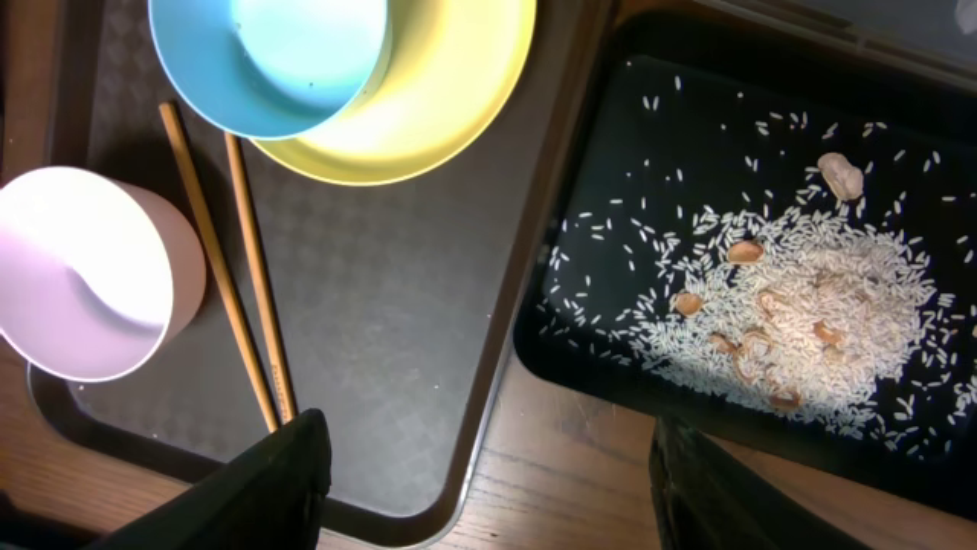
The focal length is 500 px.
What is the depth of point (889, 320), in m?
0.263
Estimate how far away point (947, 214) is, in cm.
25.7
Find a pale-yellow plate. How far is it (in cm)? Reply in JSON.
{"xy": [463, 38], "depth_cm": 26.6}
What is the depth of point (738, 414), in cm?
27.9
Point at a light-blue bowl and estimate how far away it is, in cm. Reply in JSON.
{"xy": [272, 61], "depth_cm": 28.0}
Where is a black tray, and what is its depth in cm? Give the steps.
Location: (727, 54)
Edges: (739, 441), (862, 63)
Size in pixels = √((862 - 739)² + (441 - 63)²) = 398 px
True size ≈ 20.5 cm
Distance from the camera = focal length · true size / size in pixels = 500 · 20.5 / 398 = 25.8 cm
